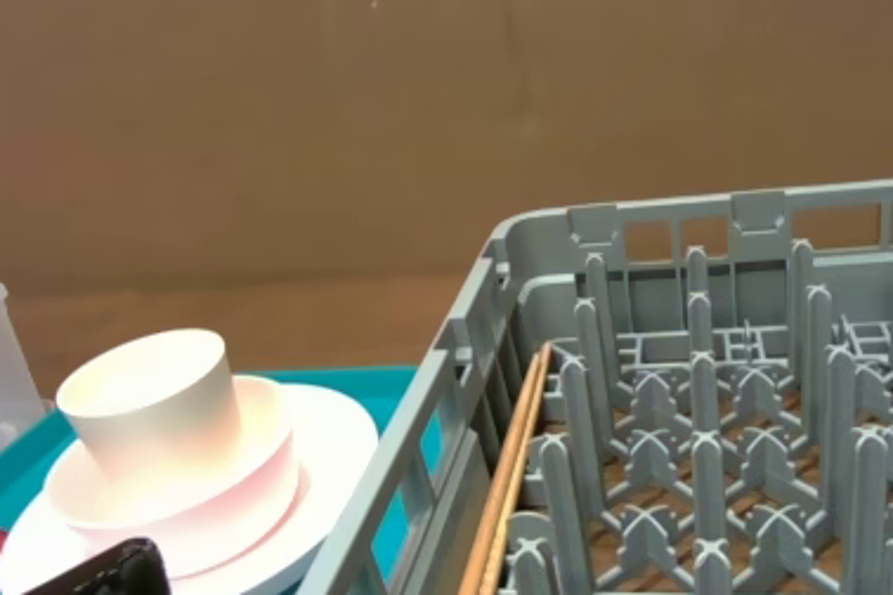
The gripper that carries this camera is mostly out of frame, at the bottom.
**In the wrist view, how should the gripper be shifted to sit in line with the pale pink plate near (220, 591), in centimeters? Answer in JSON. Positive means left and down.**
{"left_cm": 13.6, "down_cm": 18.0}

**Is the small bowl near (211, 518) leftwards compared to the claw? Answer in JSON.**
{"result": true}

